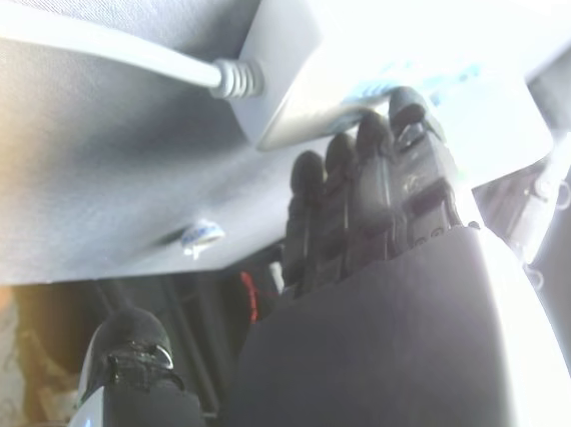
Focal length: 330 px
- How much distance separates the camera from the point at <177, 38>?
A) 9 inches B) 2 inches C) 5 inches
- C
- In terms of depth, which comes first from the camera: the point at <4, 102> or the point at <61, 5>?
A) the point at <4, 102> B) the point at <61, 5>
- B
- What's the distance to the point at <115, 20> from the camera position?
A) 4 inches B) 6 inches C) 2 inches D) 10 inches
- A
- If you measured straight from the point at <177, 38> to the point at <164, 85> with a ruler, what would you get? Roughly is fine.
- 1 inch
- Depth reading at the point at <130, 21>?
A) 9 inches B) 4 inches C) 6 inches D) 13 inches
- B
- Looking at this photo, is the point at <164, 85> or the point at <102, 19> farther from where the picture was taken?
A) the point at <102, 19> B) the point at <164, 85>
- B
